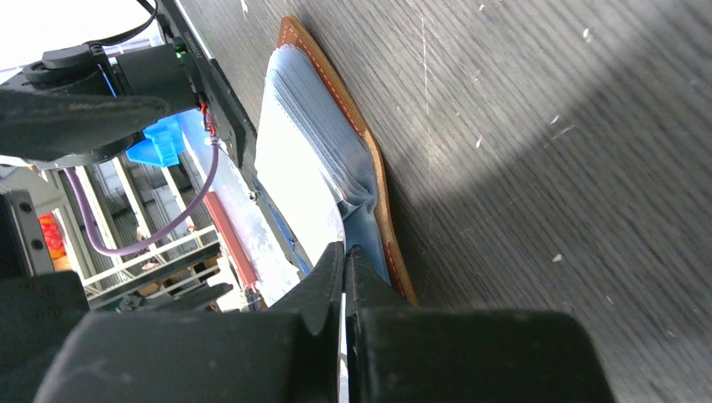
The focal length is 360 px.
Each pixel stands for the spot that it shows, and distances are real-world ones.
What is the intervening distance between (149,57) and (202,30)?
0.059 meters

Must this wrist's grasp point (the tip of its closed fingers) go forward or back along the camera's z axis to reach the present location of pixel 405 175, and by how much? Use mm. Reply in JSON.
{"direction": "back", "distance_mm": 20}

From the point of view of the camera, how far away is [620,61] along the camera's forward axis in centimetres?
6.0

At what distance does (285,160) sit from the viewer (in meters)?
0.164

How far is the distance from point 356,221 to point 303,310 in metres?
0.062

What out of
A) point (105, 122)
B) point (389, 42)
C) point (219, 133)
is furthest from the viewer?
point (219, 133)

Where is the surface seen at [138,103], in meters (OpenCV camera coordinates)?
(-0.101, -0.048, 0.170)

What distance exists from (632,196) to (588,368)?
5.1 cm

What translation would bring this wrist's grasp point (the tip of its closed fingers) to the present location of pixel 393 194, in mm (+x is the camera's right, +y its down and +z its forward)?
(19, -23, -7)

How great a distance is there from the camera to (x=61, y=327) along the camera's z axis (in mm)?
168

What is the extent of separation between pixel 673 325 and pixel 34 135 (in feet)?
0.738

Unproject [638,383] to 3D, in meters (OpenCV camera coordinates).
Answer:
(0.066, 0.041, 0.083)

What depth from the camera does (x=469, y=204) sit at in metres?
0.107

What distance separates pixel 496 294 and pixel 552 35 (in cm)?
7.5

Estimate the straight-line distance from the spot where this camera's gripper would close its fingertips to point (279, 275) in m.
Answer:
0.319

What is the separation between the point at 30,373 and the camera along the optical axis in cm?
13.4

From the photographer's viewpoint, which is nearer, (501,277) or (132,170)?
(501,277)

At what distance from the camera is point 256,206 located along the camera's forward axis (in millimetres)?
391

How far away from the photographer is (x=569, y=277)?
0.087m

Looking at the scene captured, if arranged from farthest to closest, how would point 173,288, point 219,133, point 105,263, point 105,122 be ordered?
point 173,288 > point 105,263 > point 219,133 > point 105,122

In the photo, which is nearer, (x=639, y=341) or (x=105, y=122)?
(x=639, y=341)

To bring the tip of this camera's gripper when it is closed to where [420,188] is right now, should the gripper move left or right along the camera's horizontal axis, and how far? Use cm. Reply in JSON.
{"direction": "right", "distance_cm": 2.7}

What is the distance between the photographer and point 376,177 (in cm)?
13.6

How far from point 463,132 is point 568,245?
38mm

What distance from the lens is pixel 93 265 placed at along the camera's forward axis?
3278 millimetres

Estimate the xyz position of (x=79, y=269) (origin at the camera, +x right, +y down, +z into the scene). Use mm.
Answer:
(-2443, 573, 3224)
